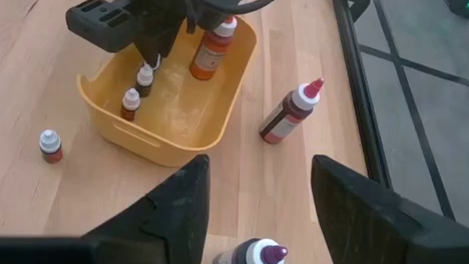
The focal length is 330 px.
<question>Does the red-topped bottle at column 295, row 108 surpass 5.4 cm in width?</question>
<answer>no</answer>
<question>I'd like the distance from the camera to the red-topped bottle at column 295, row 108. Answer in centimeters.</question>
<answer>37.0 cm</answer>
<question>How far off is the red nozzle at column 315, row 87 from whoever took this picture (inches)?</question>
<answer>13.8 in</answer>
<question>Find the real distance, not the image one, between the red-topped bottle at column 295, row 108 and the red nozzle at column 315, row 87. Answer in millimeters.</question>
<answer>34 mm</answer>
